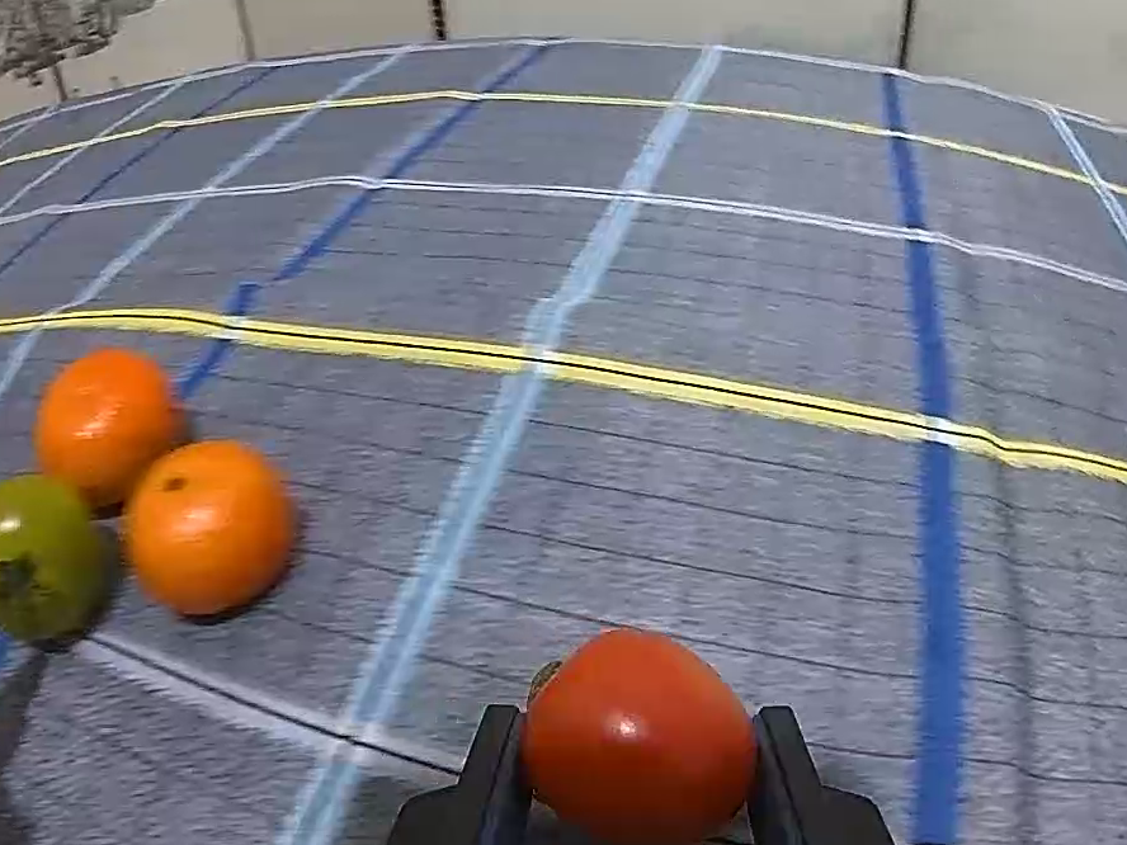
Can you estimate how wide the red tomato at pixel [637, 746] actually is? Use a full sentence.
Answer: The red tomato at pixel [637, 746] has a width of 32 mm.
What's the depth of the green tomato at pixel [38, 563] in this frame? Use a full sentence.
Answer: The distance from the camera to the green tomato at pixel [38, 563] is 129 mm.
